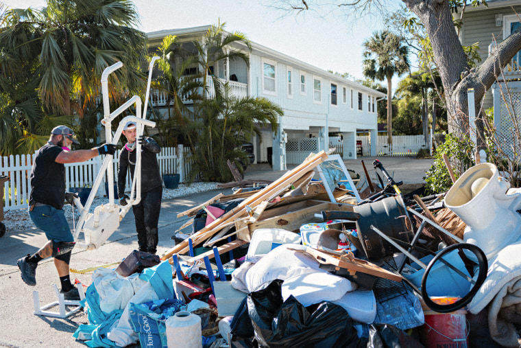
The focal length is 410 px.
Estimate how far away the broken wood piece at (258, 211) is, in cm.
477.0
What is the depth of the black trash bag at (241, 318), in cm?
305.9
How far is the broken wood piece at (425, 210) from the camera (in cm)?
415.6
